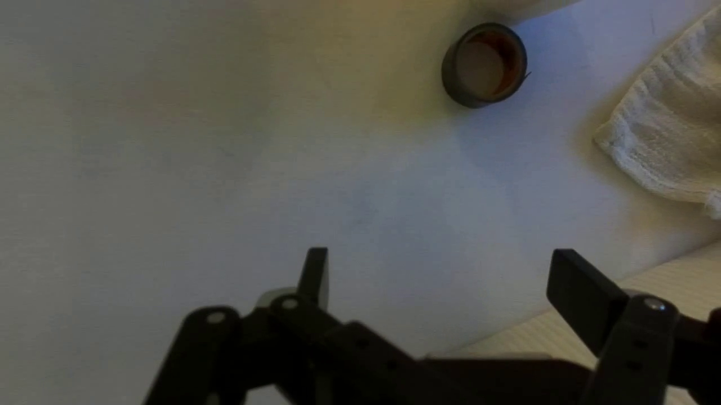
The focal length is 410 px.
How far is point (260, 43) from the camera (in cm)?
26.6
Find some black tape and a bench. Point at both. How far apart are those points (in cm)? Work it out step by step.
Black tape: pixel (507, 59), depth ~ 26.7 cm
Bench: pixel (361, 185), depth ~ 28.2 cm
Gap across the image ~ 12.4 cm
Depth gap = 28.2 - 26.7 = 1.5 cm
Distance = sqrt(gap across the image**2 + depth gap**2) = sqrt(12.4**2 + 1.5**2) = 12.5 cm
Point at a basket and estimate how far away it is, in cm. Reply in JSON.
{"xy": [541, 336], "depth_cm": 28.5}
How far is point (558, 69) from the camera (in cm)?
28.0
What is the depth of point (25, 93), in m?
0.264
